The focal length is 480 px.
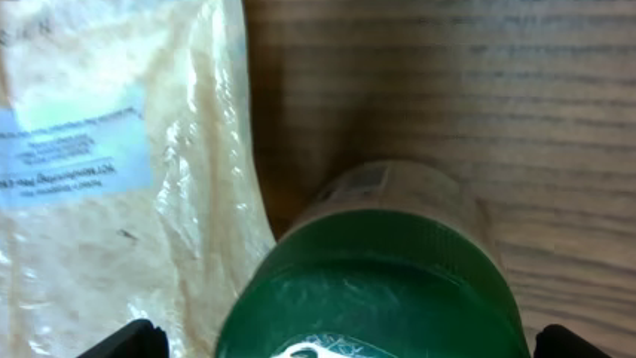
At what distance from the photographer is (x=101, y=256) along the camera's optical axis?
16.2 centimetres

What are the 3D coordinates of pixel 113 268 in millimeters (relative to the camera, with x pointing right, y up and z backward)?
(-65, -29, -161)

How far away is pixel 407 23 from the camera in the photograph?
6.10 inches

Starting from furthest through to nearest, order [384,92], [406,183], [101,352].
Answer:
[384,92]
[406,183]
[101,352]

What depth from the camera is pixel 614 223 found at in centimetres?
15.6

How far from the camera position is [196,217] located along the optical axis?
155 mm

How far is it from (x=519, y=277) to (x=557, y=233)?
0.021m

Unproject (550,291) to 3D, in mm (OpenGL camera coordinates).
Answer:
(83, -40, -166)

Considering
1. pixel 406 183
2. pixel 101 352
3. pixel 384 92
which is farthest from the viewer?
pixel 384 92

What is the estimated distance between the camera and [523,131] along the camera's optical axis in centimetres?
15.5

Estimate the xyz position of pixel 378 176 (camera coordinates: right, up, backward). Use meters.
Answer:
(0.019, 0.001, -0.147)

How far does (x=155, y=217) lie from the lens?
6.17 inches

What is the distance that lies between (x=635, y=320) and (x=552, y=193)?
0.056 meters

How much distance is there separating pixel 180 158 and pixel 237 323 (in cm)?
7.4

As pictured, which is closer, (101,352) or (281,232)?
(101,352)

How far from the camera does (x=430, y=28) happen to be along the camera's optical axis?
0.154m

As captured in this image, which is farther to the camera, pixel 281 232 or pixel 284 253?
pixel 281 232

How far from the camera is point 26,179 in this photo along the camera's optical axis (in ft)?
0.550

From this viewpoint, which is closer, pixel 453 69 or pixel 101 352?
pixel 101 352

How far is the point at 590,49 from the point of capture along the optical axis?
145 millimetres

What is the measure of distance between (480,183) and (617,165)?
0.045 m

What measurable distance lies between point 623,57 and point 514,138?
0.042 metres

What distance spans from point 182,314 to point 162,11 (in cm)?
9.4
